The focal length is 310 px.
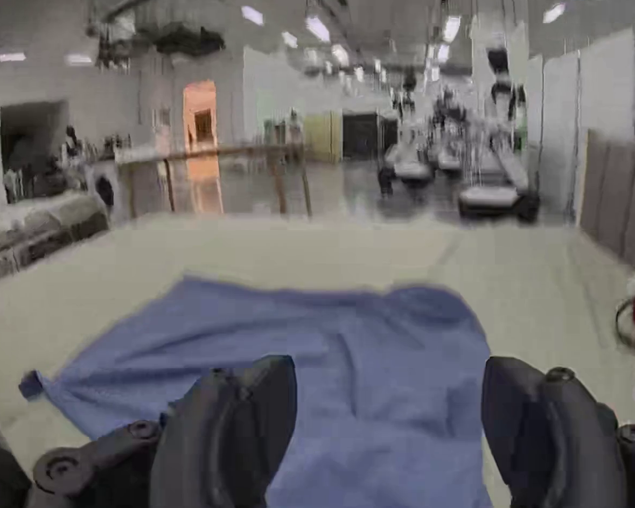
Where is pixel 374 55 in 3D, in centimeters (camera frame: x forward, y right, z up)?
(709.3, 130.0, 542.6)

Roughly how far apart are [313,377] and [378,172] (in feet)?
12.141

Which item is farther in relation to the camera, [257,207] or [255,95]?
[255,95]

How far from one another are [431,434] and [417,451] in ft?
0.090

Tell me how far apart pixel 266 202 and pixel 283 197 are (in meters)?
2.160

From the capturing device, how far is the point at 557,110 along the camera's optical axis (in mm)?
2496

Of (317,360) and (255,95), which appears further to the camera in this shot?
(255,95)

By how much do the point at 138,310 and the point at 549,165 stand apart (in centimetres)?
412.9

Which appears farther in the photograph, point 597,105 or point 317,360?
point 597,105

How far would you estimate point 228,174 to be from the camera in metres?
7.202

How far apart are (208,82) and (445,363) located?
327.01 inches

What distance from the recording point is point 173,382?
40.4cm

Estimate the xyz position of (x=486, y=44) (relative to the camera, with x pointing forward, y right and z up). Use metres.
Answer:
(4.163, 2.944, 3.936)

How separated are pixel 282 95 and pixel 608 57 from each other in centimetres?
782.6

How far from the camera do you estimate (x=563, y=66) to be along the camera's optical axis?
7.175 feet

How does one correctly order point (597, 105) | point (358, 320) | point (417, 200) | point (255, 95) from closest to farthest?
1. point (358, 320)
2. point (597, 105)
3. point (417, 200)
4. point (255, 95)

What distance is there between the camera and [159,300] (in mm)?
645

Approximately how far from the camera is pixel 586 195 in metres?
0.753

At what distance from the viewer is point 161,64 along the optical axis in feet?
21.161

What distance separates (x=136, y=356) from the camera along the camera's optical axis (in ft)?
1.490

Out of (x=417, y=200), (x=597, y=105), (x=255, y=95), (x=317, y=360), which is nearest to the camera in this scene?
(x=317, y=360)

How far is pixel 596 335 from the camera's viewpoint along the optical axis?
35.2 cm

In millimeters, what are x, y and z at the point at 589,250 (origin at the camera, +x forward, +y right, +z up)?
(638, 774, -6)
